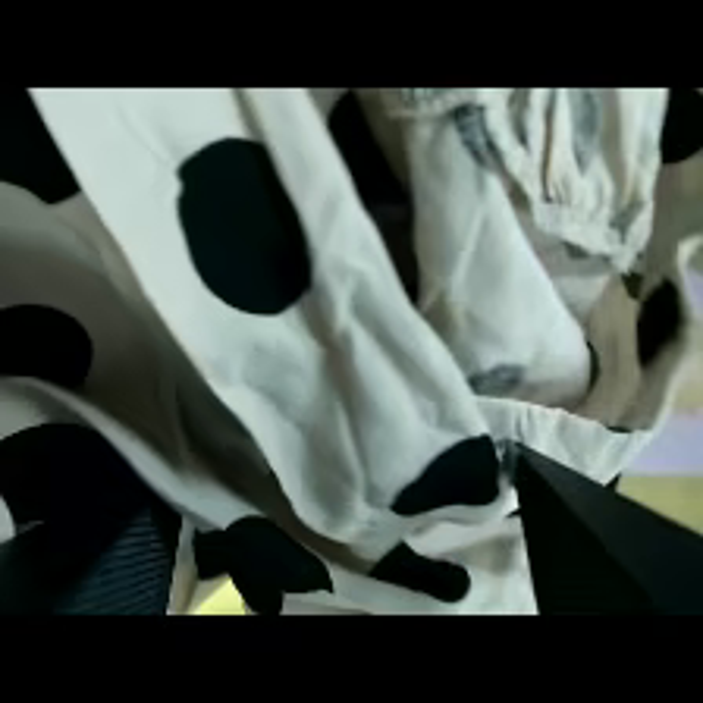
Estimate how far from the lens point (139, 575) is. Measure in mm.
approx. 107 mm
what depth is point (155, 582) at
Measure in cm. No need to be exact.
approx. 11 cm
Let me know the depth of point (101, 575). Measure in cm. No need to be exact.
approx. 10 cm
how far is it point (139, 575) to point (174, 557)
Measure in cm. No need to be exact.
approx. 1 cm
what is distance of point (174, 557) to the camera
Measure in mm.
approx. 117 mm
